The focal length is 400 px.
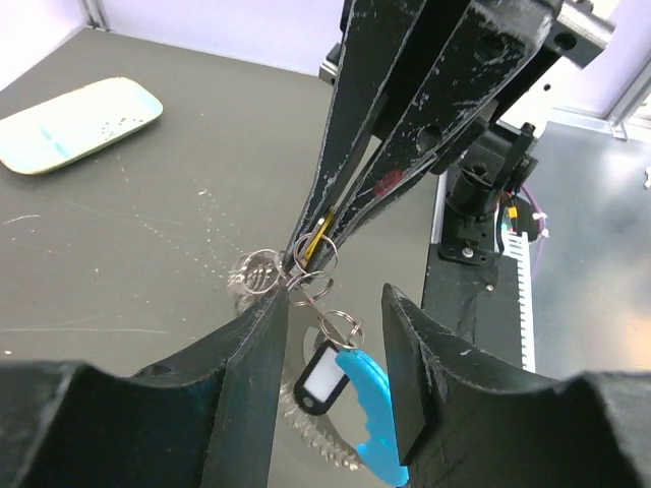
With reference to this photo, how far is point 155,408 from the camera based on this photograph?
0.047 meters

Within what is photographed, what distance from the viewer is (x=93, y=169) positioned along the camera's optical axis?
21.50 inches

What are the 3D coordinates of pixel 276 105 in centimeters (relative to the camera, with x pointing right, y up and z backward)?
(-9.1, 23.3, -66.2)

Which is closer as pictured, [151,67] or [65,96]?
[65,96]

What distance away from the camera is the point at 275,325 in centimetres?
12.0

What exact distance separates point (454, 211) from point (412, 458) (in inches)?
18.75

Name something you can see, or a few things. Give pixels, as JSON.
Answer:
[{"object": "blue-covered key", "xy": [371, 417]}, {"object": "split rings", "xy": [256, 276]}]

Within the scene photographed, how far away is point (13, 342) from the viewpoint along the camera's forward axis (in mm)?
401

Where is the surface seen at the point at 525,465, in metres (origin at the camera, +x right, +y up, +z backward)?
(0.022, -0.025, -0.045)

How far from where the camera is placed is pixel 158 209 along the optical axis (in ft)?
1.689

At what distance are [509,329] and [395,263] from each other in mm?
150

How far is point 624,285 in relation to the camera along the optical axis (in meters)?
0.499

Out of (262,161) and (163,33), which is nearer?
(262,161)

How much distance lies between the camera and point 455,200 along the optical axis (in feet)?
1.726

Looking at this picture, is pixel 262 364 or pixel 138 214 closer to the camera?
pixel 262 364

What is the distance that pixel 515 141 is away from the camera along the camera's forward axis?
0.421 m

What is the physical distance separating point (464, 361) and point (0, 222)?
1.958 ft

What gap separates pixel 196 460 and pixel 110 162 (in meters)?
0.592
